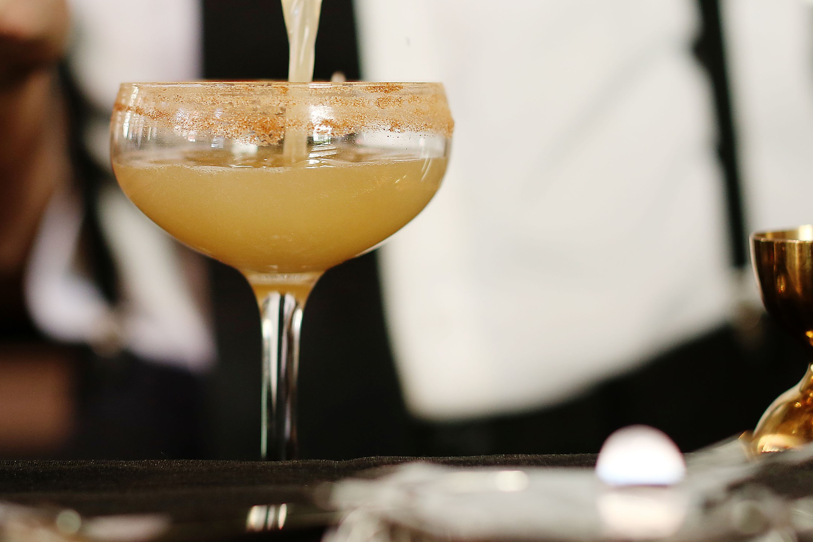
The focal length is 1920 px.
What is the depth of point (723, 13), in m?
0.837
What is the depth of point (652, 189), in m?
0.838
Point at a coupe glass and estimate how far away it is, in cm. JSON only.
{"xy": [280, 189], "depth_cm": 56.1}
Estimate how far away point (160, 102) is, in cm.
56.2
